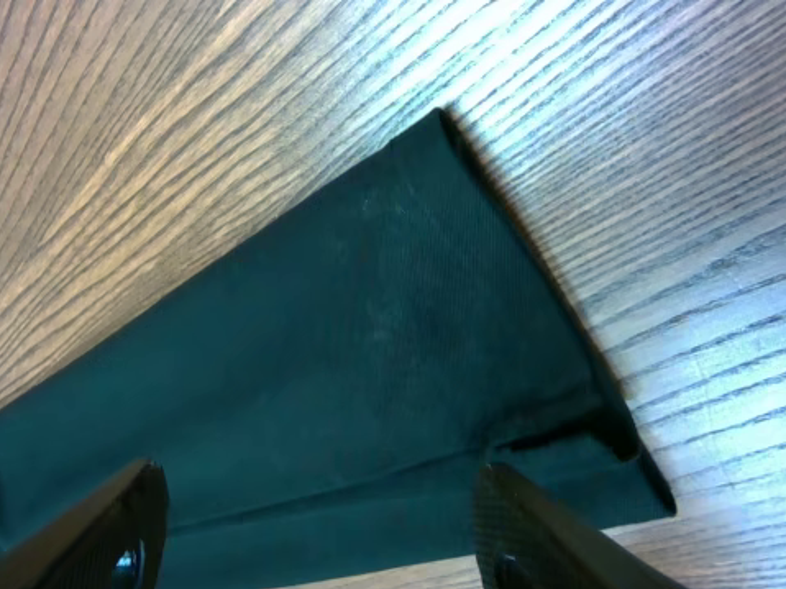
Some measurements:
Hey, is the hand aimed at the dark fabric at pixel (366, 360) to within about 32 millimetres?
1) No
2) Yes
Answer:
1
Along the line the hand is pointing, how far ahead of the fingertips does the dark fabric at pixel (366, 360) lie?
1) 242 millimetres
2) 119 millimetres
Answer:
2
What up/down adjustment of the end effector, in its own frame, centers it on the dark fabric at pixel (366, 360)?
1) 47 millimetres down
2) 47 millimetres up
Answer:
1
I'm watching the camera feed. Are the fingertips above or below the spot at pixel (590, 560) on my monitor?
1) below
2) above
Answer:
2
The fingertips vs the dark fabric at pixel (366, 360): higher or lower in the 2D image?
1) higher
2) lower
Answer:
2
